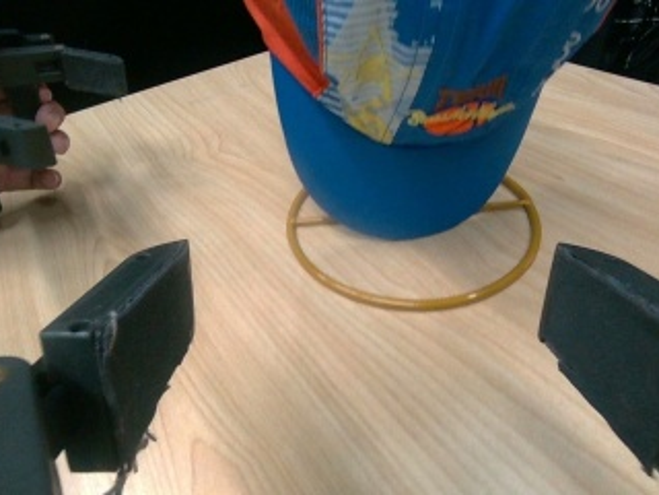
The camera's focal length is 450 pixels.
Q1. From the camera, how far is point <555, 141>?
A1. 352 mm

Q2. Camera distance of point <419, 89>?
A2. 183 mm

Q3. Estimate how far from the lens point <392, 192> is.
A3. 247 mm

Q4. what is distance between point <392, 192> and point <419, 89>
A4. 73 mm

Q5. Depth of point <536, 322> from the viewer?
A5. 224 mm

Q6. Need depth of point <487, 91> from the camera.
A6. 189 mm

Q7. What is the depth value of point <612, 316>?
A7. 75 mm

